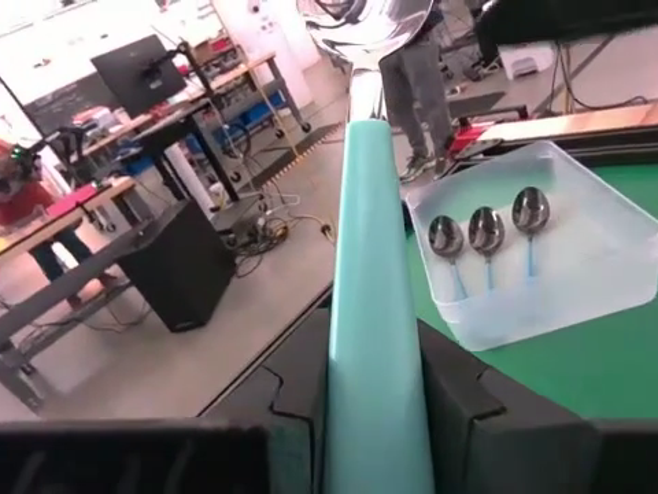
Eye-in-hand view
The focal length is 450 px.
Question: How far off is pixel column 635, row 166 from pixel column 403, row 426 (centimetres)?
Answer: Estimated: 61.5cm.

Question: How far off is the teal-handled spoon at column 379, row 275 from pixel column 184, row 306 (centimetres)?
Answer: Estimated: 276.1cm.

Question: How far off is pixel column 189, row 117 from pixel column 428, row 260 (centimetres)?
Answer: Estimated: 350.2cm.

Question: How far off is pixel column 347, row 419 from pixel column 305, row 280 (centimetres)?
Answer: Estimated: 261.8cm.

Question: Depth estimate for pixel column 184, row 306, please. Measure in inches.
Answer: 105.6in from the camera.

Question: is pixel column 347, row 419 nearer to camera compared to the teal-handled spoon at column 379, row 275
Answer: Yep

